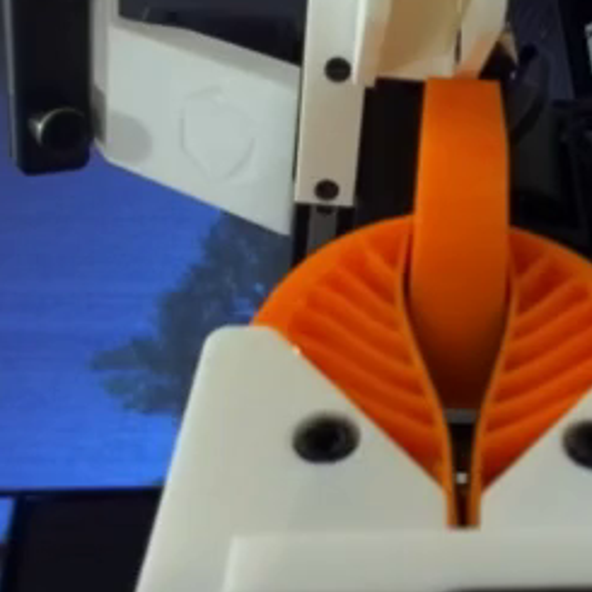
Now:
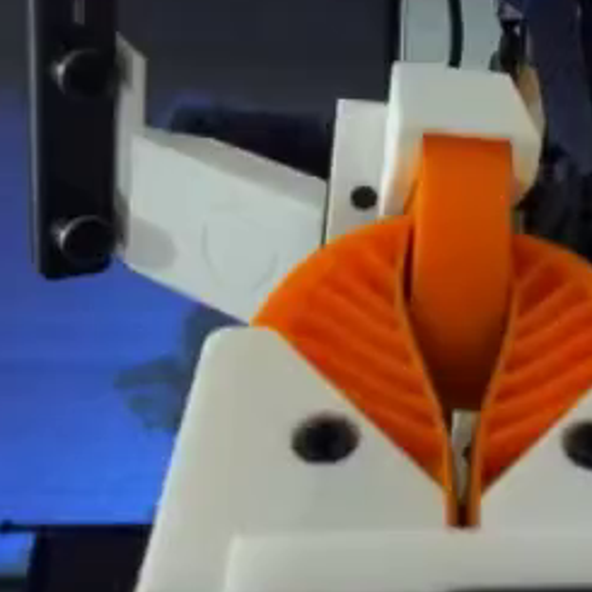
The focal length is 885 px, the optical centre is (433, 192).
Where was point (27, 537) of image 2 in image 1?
[6, 503]
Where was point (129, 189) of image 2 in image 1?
[105, 83]
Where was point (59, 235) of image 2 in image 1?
[36, 128]
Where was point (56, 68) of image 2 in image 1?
out of view
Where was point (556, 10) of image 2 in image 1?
out of view
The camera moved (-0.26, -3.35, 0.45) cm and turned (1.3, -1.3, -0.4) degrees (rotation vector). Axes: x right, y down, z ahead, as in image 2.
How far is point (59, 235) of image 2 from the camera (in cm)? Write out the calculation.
In image 1: (36, 128)
Lens distortion: small
Corrected for the turn = (36, 128) rotated by (-1.3, 1.3, 0.4) degrees = (61, 146)
Disparity in y = 146 − 235 = -89 px
Pixels from centre = 146 − 192 = -46 px
Depth = (focal length × move down − pixels from centre × move ahead) ÷ disparity = (885 × (-3.35) − (-46) × 0.45) ÷ (-89) = (-2964.75 − (-20.7)) ÷ (-89) = -2944.05 ÷ (-89) = 33.1 cm
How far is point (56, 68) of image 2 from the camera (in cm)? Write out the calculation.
In image 1: out of view, so can't triangulate
Estimated depth ≈ 31.4 cm
